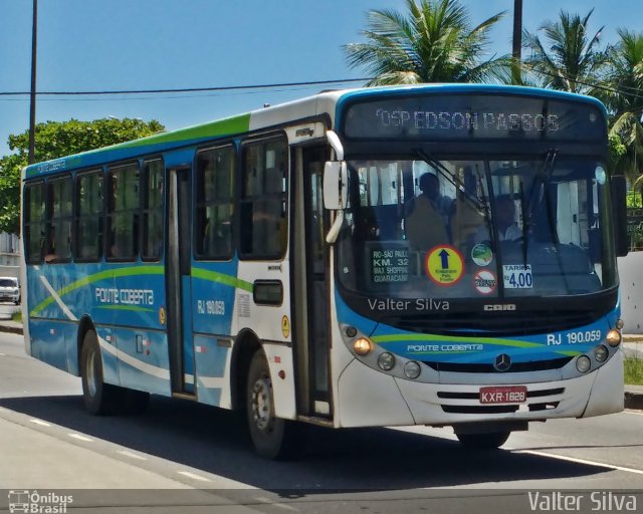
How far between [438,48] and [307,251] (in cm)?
1984

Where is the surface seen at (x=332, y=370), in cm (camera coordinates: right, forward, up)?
(8, 1062, -86)

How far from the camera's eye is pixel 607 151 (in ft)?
37.7

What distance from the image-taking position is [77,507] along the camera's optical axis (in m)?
9.55

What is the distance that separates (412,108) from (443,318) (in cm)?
167

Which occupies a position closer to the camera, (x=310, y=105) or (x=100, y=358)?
(x=310, y=105)

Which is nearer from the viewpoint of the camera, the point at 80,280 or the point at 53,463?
the point at 53,463

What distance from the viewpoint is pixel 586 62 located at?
137ft

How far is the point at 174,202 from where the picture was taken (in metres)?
14.1

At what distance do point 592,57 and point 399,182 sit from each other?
32387 mm

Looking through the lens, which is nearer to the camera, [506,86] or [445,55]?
[506,86]

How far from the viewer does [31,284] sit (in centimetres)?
1892

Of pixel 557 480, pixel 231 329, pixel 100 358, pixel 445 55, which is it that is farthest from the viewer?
pixel 445 55

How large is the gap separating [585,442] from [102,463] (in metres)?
4.55

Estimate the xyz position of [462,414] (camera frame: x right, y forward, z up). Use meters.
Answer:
(1.05, 10.49, -1.17)

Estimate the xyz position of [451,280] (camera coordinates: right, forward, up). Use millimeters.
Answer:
(983, 10633, -178)

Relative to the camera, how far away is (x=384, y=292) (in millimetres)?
10578

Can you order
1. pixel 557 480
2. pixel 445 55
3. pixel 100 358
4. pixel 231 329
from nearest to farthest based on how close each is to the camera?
pixel 557 480 < pixel 231 329 < pixel 100 358 < pixel 445 55

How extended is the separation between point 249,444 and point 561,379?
371 cm

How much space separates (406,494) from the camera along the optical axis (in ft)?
32.8

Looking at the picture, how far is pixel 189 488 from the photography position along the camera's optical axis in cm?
1045

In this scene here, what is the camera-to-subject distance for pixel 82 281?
16.8 m

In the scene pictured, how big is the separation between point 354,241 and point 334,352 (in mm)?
854
